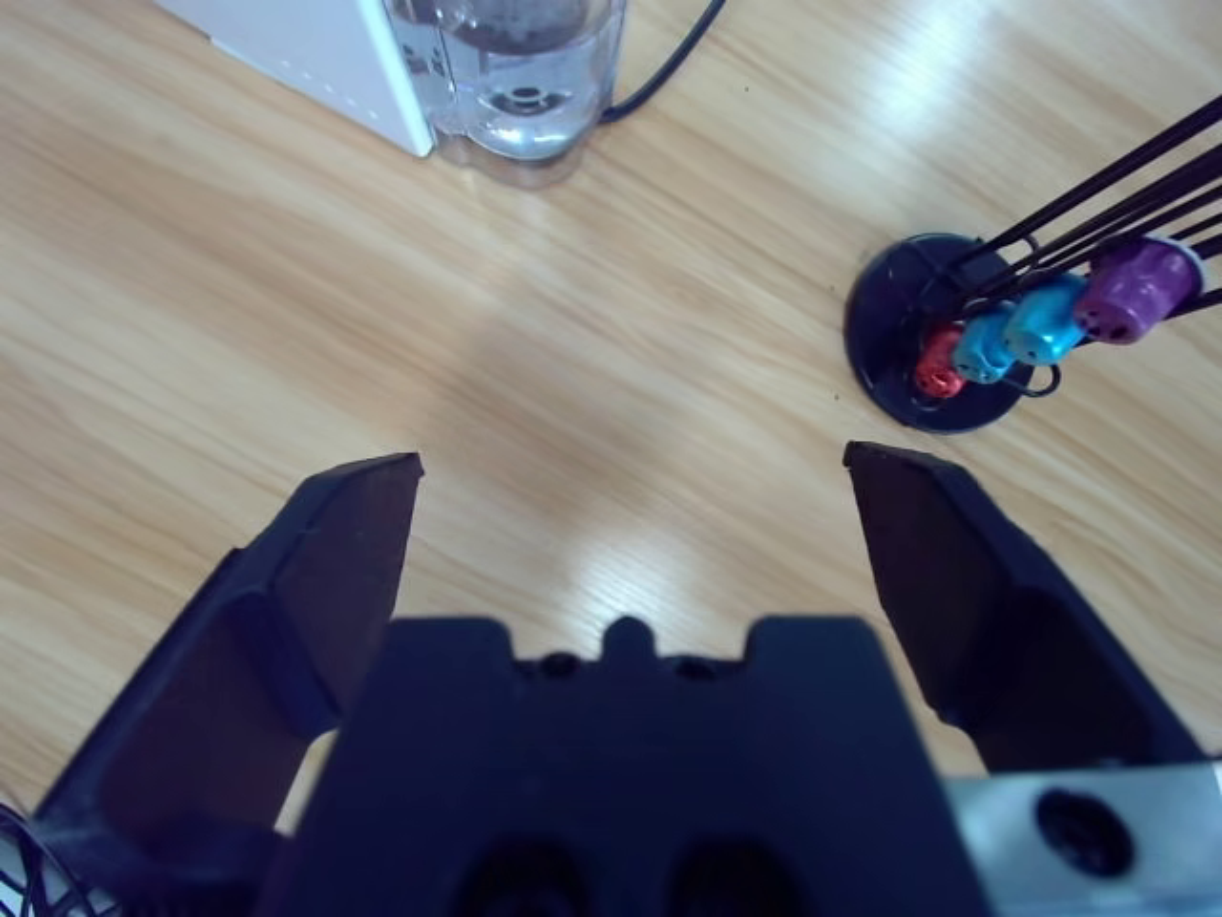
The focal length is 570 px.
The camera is 292 mm above the table.
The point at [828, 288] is 0 mm above the table.
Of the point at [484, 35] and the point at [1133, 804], the point at [1133, 804] is higher.
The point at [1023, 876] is 253 mm above the table.
